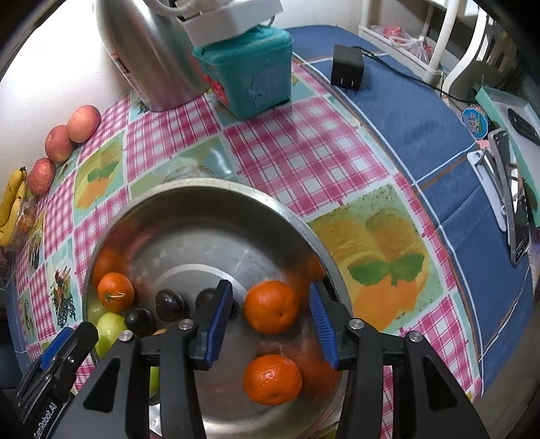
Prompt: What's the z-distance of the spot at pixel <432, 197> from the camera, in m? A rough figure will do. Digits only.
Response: 0.15

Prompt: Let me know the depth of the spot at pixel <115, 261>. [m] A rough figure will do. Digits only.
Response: 0.15

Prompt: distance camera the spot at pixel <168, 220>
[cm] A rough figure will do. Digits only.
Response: 16

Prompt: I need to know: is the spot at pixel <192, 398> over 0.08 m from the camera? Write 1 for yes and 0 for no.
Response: 0

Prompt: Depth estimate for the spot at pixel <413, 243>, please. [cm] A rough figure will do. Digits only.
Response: 15

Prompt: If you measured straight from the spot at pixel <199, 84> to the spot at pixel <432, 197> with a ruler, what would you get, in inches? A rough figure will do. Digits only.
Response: 12

